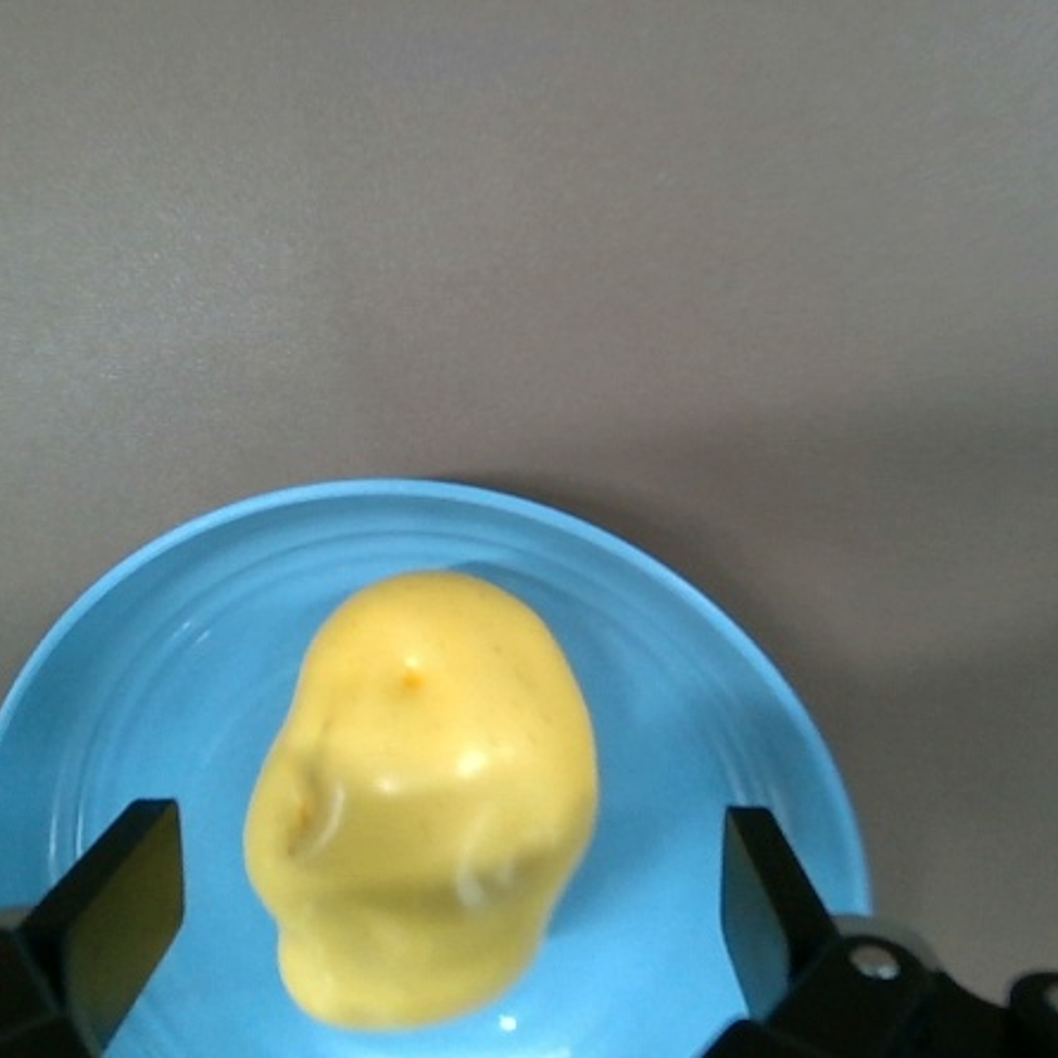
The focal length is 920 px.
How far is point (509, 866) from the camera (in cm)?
16.7
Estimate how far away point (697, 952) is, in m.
0.205
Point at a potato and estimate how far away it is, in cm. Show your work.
Position in the image: (426, 800)
Edge pixels: (271, 749), (577, 869)
Apparent span = sqrt((577 - 271)^2 + (869 - 749)^2) = 329 px
Physical span ≈ 6.2 cm
Distance from the camera = focal length * physical span / apparent span = 920 * 6.2 / 329 = 17.3 cm
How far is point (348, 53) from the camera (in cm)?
19.7
